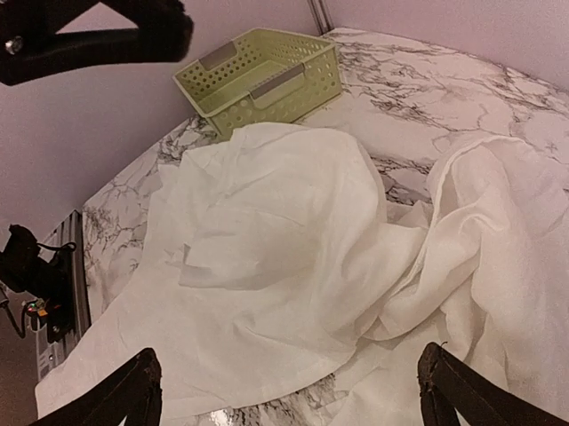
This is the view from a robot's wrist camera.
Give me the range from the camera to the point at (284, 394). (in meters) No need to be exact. 0.20 meters
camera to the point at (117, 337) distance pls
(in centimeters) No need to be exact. 29 centimeters
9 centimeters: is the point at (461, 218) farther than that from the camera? yep
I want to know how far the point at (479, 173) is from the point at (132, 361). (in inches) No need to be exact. 7 inches
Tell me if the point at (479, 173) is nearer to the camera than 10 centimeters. nope
